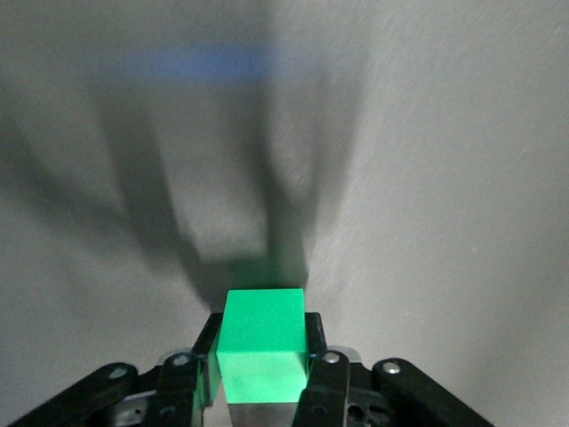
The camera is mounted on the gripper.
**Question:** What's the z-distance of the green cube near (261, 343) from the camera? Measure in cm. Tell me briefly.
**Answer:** It's 13.5 cm away.

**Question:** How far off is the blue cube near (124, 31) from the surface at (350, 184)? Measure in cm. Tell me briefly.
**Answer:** I don't see a blue cube.

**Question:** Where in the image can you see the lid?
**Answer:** I'd need a view that shows the lid, and this one doesn't.

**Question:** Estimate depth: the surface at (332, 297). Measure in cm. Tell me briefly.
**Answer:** The camera is 16.9 cm from the surface at (332, 297).

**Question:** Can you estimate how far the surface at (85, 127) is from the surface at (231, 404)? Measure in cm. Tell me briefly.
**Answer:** Around 17.9 cm, point to point.

